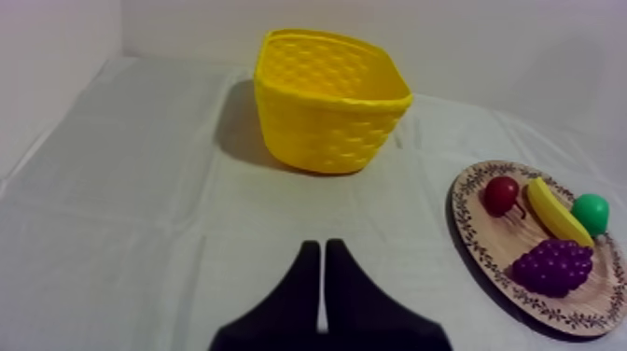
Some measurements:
How far does the basket near [331, 104] lie from the point of view of this shot? Use m.
Somewhere near 0.372 m.
In this picture, how far from the camera is the grapes near [552, 267]? Use m.
Approximately 0.330 m.
Tell me how far it is between the grapes near [552, 267] and the basket near [331, 104]. Use m.
Around 0.308 m.
